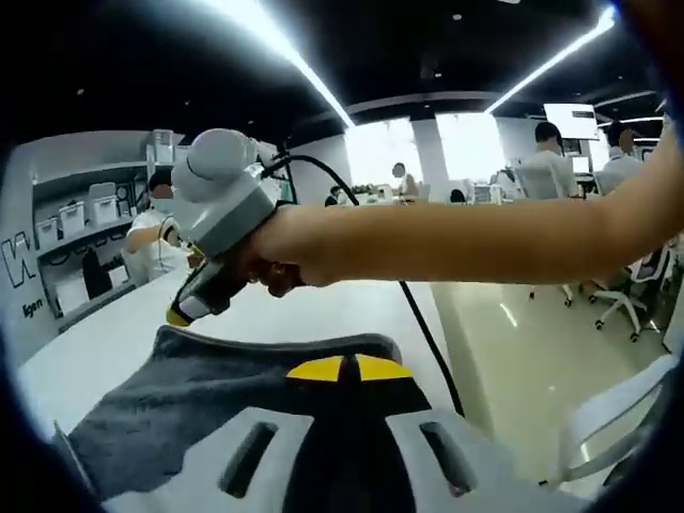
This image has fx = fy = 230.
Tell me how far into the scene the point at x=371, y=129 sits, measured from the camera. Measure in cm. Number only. 486.3
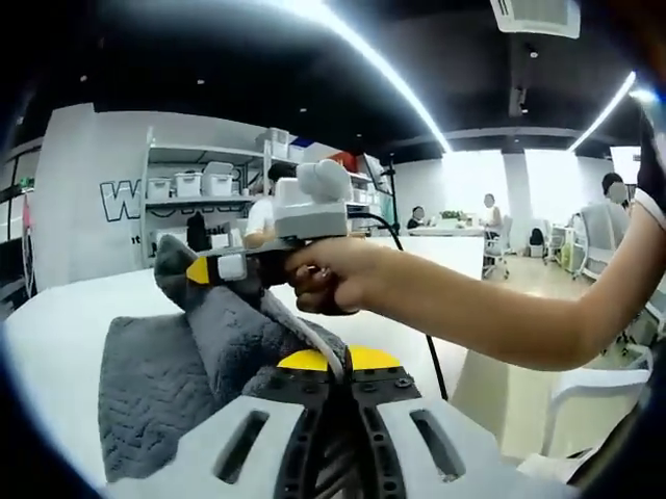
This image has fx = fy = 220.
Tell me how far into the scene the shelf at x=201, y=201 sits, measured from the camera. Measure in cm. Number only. 196.8
